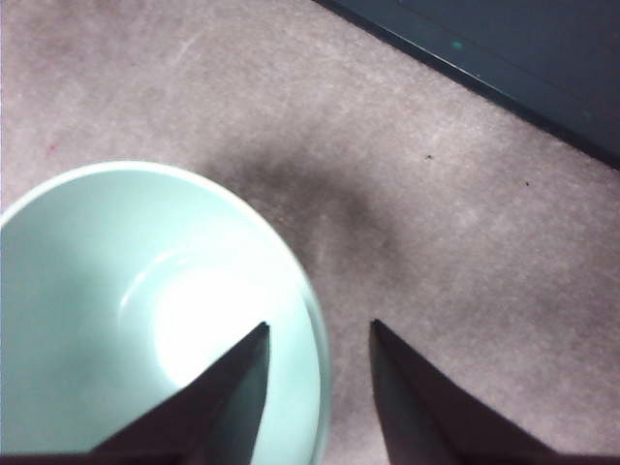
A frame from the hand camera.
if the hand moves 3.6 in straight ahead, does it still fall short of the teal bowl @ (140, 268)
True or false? false
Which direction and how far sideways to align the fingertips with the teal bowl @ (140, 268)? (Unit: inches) 2.7 left
